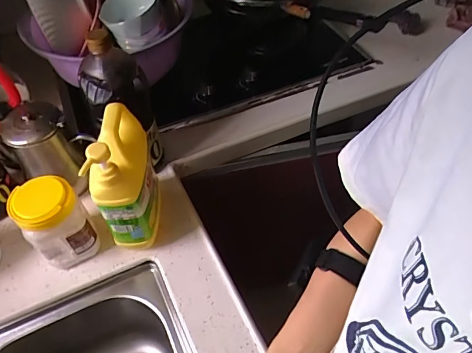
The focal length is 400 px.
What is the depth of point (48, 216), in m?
0.605
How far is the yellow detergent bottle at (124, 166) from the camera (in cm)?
63.0
